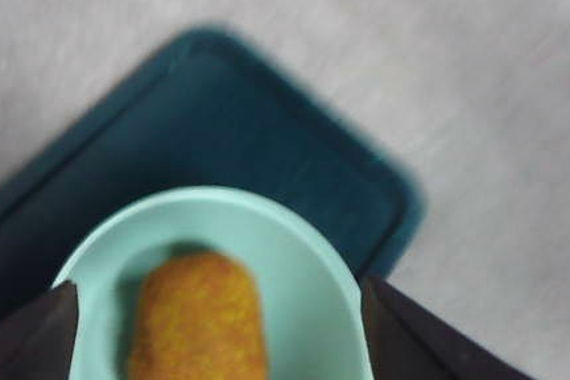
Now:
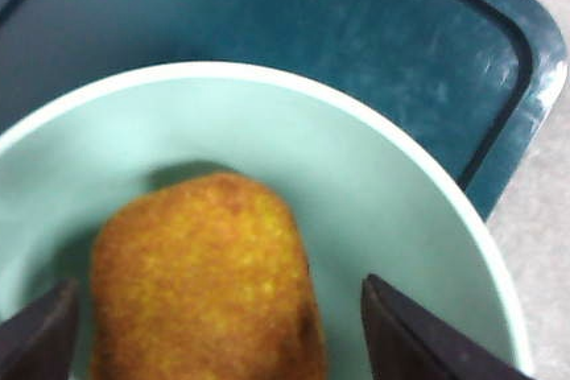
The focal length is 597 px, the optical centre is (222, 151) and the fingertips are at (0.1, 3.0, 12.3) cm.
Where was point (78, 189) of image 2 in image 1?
[132, 252]
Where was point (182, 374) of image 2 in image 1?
[191, 356]
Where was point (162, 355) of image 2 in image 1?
[181, 345]
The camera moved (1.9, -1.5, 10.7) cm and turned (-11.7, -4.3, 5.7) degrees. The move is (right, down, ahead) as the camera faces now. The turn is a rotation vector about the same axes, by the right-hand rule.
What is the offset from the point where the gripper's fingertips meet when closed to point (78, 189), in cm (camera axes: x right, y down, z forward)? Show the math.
Match in image 1: (132, 252)
Lens distortion: small
Without the rotation = (132, 252) rotated by (11.7, 4.3, -5.7) degrees = (183, 135)
Parallax in x = 183 - 78 = 105 px
Pixels from centre = 183 - 222 = -39 px
Depth = (focal length * move right - pixels from centre * move ahead) / parallax = (597 * 1.9 - (-39) * 10.7) / 105 = (1134.3 - (-417.3)) / 105 = 1551.6 / 105 = 14.8 cm
Right of the camera = (x - centre x) * depth / focal length = (78 - 222) * 14.8 / 597 = -3.6 cm
Down from the camera = (y - centre y) * depth / focal length = (189 - 151) * 14.8 / 597 = 0.9 cm
Offset = (right, down, depth) - fingertips = (-3.6, 0.9, 14.8) - (0.1, 3.0, 12.3) = (-3.7, -2.1, 2.5) cm
Is that point where the fingertips would close? no
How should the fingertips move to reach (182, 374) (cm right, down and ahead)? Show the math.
Match in image 1: (191, 356)
Lens distortion: small
Without the rotation = (191, 356) rotated by (11.7, 4.3, -5.7) degrees = (250, 227)
Parallax in y = 227 - 374 = -147 px
Pixels from centre = 227 - 151 = 76 px
Depth = (focal length * move down - pixels from centre * move ahead) / parallax = (597 * (-1.5) - 76 * 10.7) / (-147) = (-895.5 - 813.2) / (-147) = -1708.7 / (-147) = 11.6 cm
Right of the camera = (x - centre x) * depth / focal length = (182 - 222) * 11.6 / 597 = -0.8 cm
Down from the camera = (y - centre y) * depth / focal length = (374 - 151) * 11.6 / 597 = 4.3 cm
Offset = (right, down, depth) - fingertips = (-0.8, 4.3, 11.6) - (0.1, 3.0, 12.3) = (-0.9, 1.3, -0.7) cm
Is that point where the fingertips would close? maybe
